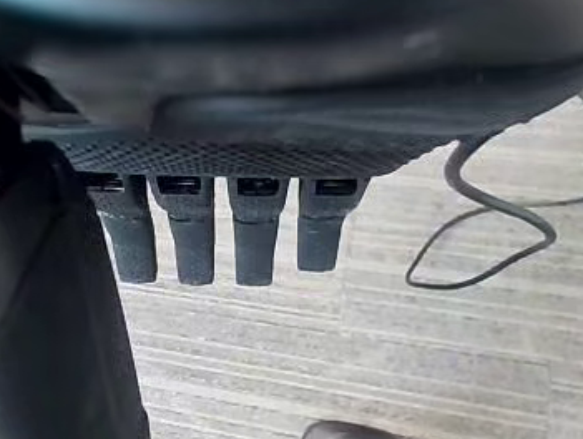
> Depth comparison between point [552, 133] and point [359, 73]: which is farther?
point [552, 133]
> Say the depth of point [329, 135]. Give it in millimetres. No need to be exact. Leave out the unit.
73
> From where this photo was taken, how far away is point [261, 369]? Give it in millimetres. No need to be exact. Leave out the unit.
629
